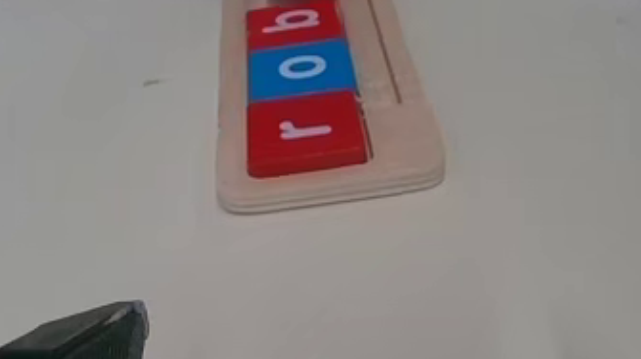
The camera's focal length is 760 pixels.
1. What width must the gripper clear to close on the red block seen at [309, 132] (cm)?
3.3 centimetres
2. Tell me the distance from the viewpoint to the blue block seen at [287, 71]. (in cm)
23.8 centimetres
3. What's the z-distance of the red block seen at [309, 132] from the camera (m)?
0.215 metres
